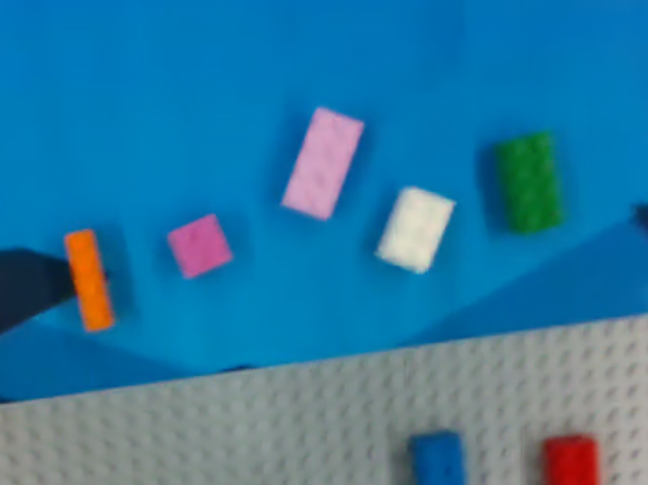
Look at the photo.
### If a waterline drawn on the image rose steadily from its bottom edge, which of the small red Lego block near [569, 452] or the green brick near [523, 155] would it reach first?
The small red Lego block.

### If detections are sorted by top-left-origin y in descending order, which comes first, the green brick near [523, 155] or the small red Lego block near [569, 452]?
The small red Lego block.

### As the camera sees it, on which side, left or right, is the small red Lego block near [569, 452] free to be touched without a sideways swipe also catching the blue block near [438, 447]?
Right.

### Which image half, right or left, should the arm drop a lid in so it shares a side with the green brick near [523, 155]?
Right.

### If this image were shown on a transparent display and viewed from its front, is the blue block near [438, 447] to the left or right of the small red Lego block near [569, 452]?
Left.

